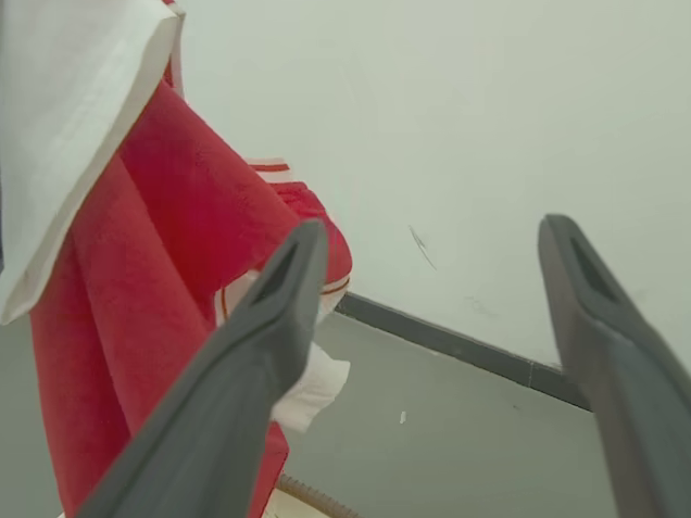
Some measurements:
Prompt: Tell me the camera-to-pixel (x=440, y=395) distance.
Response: 67.4 centimetres

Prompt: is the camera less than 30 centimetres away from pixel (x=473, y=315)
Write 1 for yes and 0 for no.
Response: 0

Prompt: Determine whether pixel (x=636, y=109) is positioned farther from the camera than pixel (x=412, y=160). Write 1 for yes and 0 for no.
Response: 0

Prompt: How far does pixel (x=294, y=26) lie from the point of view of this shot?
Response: 55.7 centimetres

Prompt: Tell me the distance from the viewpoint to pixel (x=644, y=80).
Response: 37.9 centimetres

